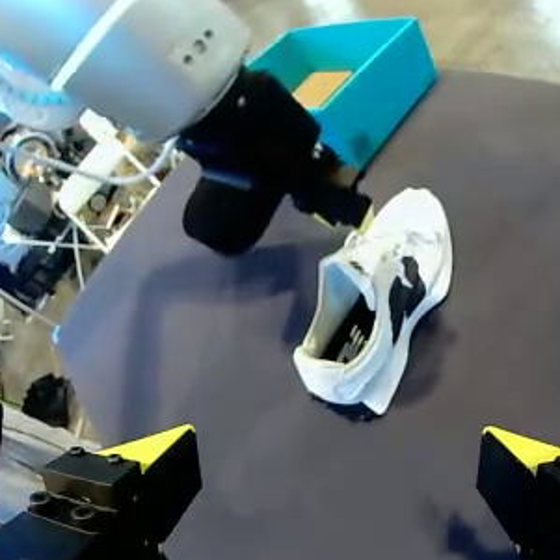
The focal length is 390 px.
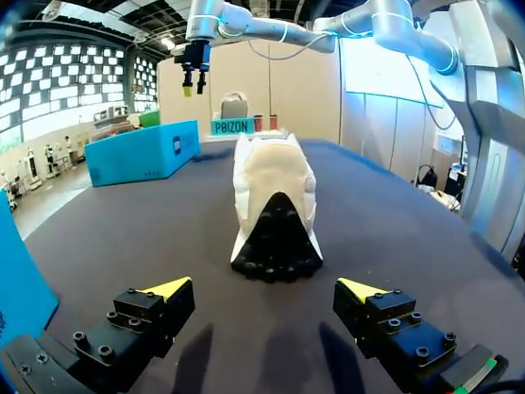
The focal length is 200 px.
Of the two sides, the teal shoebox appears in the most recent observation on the left.
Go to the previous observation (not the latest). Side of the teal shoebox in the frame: right.
